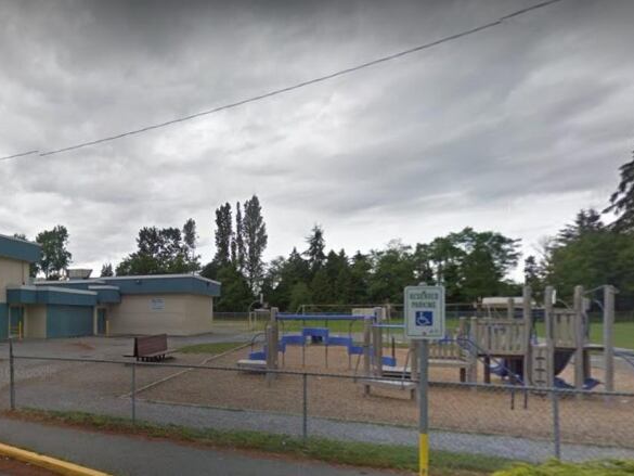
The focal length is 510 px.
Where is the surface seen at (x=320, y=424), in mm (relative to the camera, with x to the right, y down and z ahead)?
(44, 3247, 8893)

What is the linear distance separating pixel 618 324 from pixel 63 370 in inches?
2456

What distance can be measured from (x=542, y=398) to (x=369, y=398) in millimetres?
4239

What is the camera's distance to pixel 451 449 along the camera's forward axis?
7.40 meters

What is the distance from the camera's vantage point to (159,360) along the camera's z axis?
19.9m

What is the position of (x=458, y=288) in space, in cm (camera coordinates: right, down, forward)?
(2113, 768, 7846)

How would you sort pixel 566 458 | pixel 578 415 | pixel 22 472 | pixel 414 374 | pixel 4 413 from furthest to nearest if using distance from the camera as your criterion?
1. pixel 414 374
2. pixel 578 415
3. pixel 4 413
4. pixel 566 458
5. pixel 22 472

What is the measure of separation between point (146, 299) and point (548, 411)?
34082mm

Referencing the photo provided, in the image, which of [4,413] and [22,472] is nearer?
[22,472]

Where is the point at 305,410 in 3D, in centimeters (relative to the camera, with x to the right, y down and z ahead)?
(-19, 260, 768)

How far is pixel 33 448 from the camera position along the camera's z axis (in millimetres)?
6967

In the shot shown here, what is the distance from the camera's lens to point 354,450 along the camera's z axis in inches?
276

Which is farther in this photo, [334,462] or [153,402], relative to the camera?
[153,402]

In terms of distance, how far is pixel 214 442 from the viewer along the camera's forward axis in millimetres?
7402

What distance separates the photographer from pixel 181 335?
3827 centimetres

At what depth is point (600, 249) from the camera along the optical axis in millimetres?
72692

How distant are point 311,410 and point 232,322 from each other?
2133 inches

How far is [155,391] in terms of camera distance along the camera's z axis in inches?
472

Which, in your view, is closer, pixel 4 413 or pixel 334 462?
pixel 334 462

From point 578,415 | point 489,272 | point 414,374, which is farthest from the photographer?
point 489,272

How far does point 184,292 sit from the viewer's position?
127ft

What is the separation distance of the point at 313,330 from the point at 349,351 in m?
3.76

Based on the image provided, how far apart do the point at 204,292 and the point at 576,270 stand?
177ft
